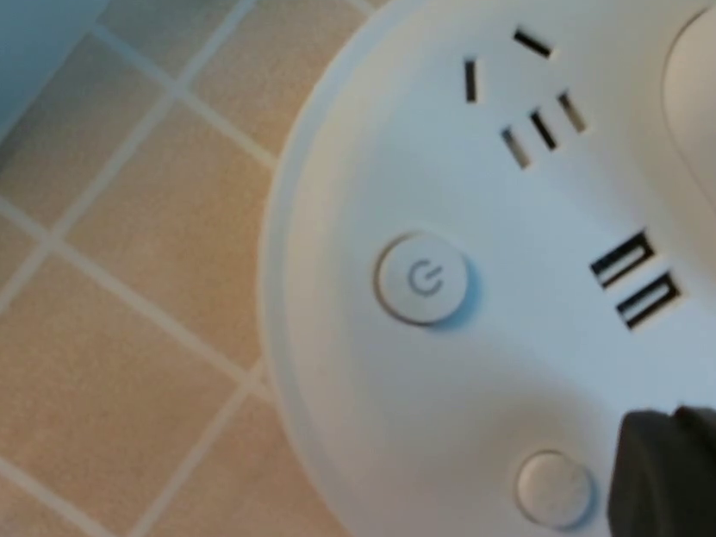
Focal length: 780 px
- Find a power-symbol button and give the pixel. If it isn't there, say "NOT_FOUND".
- (424, 278)
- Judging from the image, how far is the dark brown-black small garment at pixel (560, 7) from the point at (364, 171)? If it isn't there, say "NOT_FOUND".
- NOT_FOUND
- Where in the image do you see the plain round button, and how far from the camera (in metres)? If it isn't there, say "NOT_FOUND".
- (553, 488), 0.130 meters
